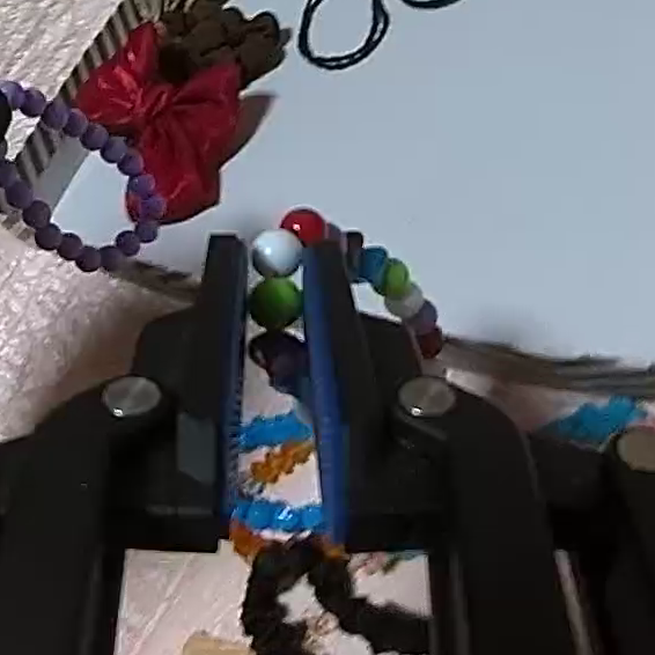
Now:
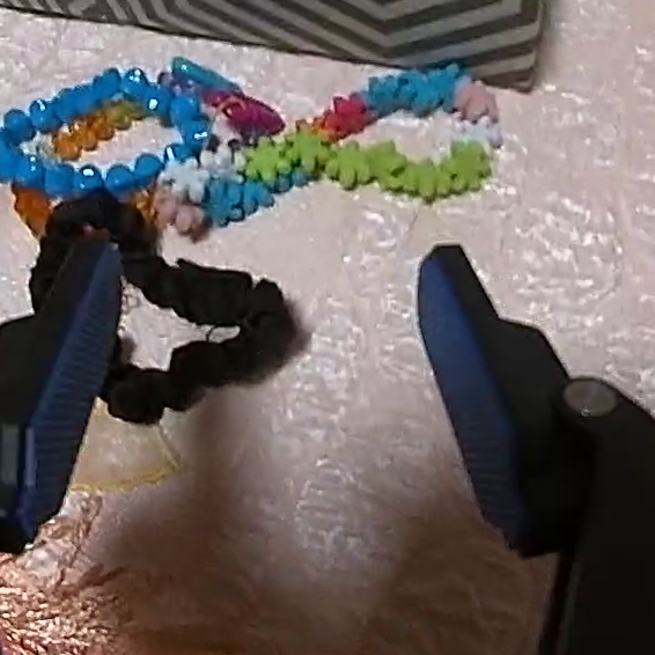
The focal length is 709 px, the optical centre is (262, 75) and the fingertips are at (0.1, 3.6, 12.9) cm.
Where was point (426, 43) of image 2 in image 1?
[598, 392]
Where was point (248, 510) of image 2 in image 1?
out of view
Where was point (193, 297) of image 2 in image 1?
[382, 637]
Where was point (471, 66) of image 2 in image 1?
[644, 398]
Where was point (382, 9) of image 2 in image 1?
[554, 370]
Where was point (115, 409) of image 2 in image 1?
out of view
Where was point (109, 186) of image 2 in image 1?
[308, 530]
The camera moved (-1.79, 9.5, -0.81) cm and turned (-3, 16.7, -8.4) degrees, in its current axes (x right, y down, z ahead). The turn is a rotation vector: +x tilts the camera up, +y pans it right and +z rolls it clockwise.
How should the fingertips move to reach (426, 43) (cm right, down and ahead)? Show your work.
Same point in image 1: (598, 392)
Lens distortion: too large to triangulate
Depth ~ 19.7 cm
Right of the camera = (x - centre x) * depth / focal length = (426 - 262) * 19.7 / 709 = 4.6 cm
Down from the camera = (y - centre y) * depth / focal length = (43 - 75) * 19.7 / 709 = -0.9 cm
Offset = (right, down, depth) - fingertips = (4.6, -0.9, 19.7) - (0.1, 3.6, 12.9) = (4.5, -4.5, 6.8) cm
Would closing now pinch that exact spot? no
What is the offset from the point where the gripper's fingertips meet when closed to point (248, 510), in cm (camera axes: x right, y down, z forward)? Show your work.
Same point in image 1: out of view, so can't triangulate
Depth ~ 13.4 cm
Right of the camera ~ -0.3 cm
Down from the camera ~ 9.5 cm
Offset = (right, down, depth) - fingertips = (-0.3, 9.5, 13.4) - (0.1, 3.6, 12.9) = (-0.4, 5.9, 0.5) cm
Would closing now pinch that exact spot? no
